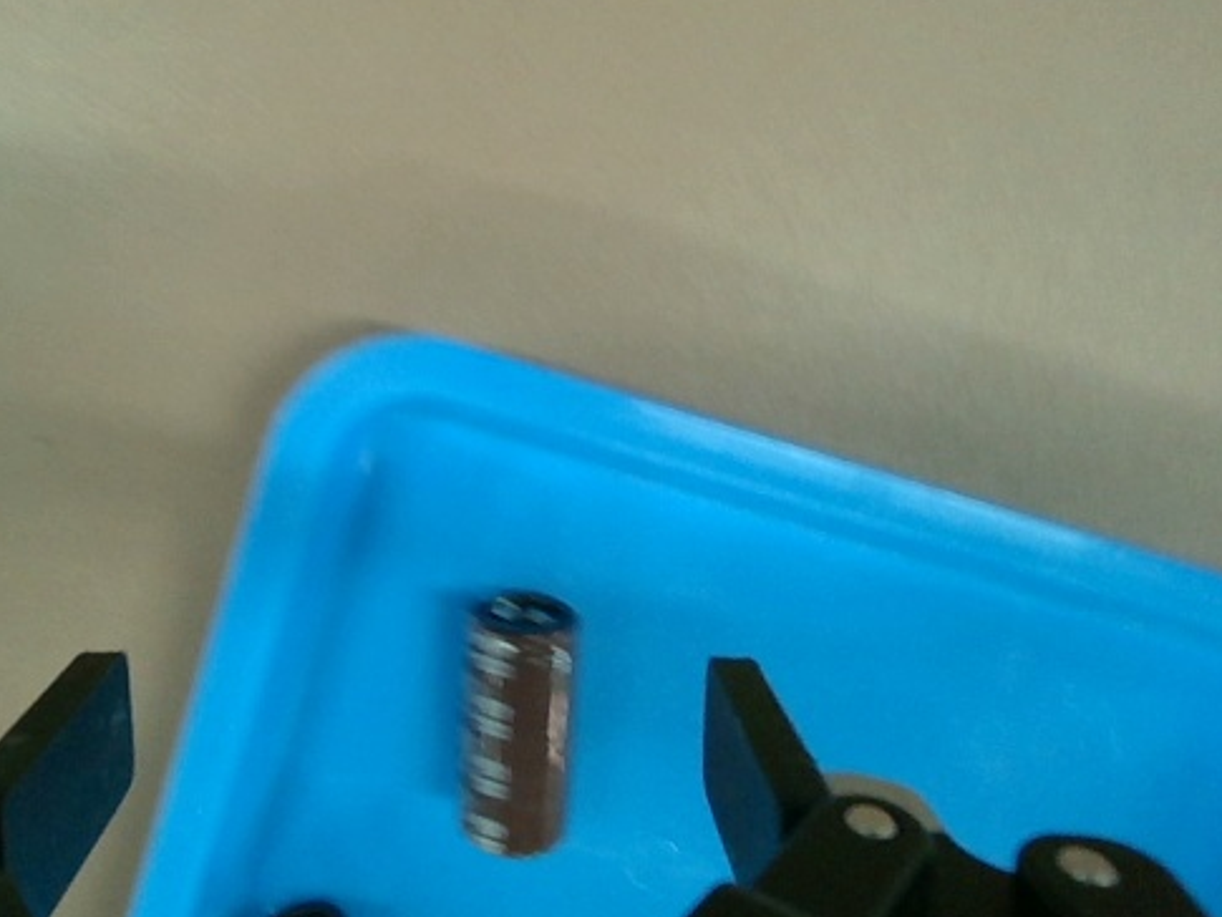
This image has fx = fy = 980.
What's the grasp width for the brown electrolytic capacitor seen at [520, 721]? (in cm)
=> Looks like 2.8 centimeters.
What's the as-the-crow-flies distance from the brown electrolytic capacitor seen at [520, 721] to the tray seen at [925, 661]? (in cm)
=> About 12.1 centimeters, straight-line.
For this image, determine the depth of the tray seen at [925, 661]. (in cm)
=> Its depth is about 27.8 centimeters.
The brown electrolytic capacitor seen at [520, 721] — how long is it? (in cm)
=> Roughly 6.8 centimeters.
